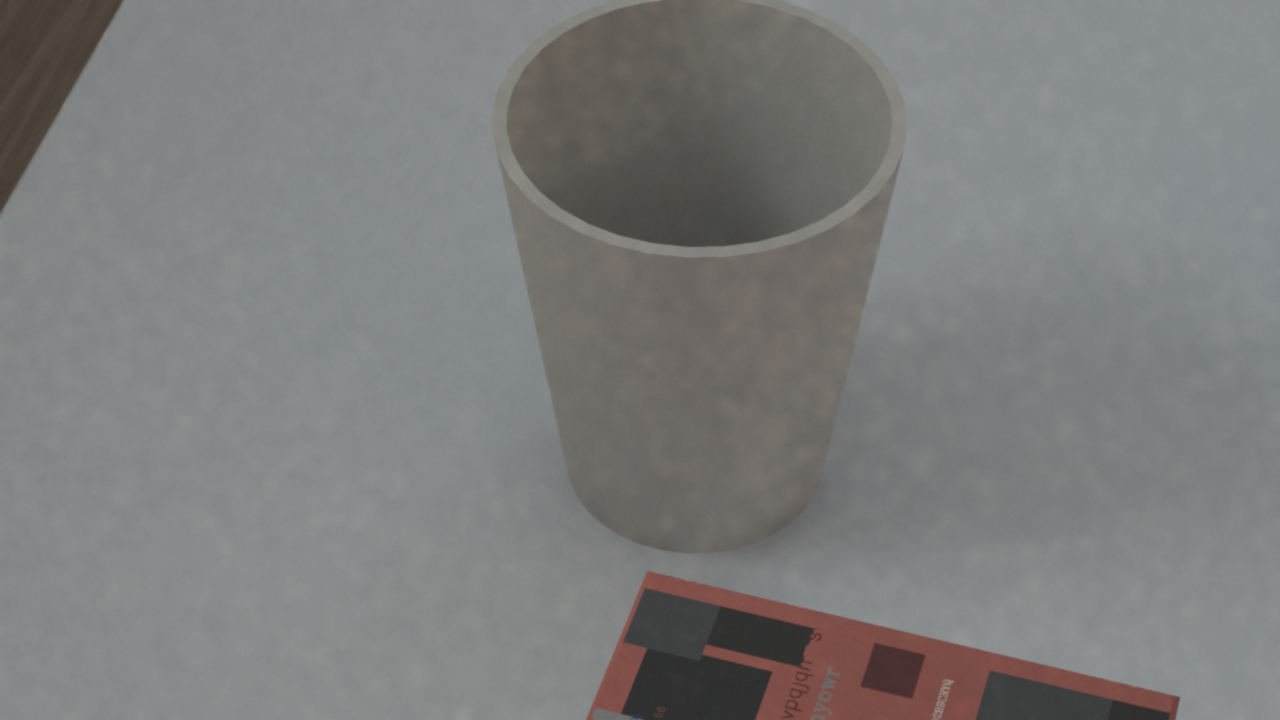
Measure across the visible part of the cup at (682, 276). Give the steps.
Real span ≈ 7.2 cm
Opposite edges: (524, 276), (871, 276)
Span in pixels = 871 − 524 = 347 px
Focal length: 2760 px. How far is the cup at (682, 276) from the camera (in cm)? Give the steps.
Distance = focal length × real span ÷ span in pixels = 2760 × 7.2 ÷ 347 = 57.3 cm
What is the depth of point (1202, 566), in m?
0.614
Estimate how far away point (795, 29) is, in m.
0.591
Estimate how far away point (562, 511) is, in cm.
62.6
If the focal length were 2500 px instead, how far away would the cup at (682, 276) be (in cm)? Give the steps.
Distance = focal length × real span ÷ span in pixels = 2500 × 7.2 ÷ 347 = 51.9 cm
